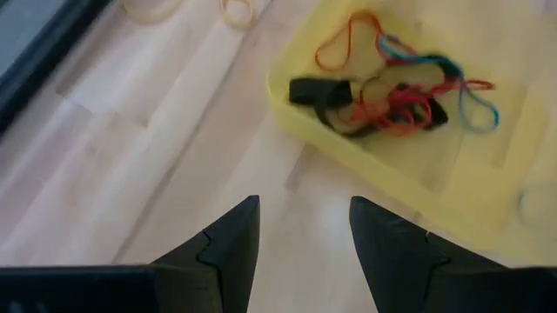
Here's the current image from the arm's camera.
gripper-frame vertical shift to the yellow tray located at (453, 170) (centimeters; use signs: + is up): -4
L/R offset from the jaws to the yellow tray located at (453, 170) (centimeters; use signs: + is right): 15
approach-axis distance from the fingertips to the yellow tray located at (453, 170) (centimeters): 14
